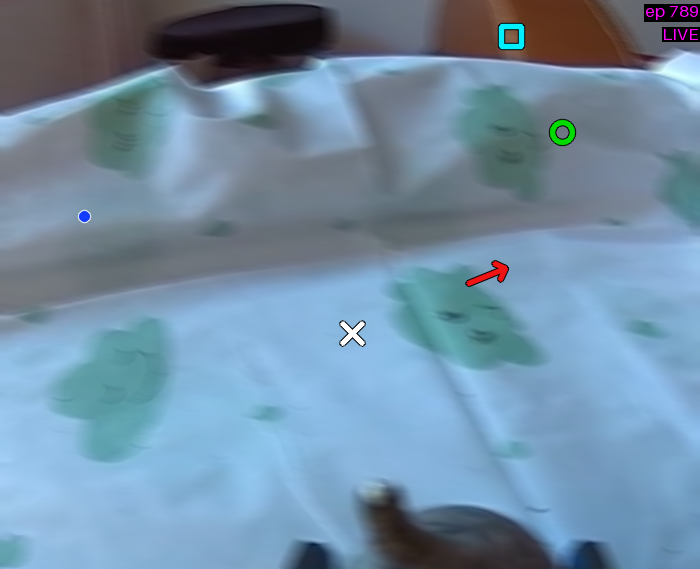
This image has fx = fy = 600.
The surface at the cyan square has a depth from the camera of 107.0cm.
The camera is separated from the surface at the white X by 20.9cm.
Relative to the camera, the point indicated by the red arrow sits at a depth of 24.4cm.
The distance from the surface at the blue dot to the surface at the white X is 13.2cm.
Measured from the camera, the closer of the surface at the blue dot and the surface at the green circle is the surface at the blue dot.
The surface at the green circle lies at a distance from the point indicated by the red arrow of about 9.1cm.
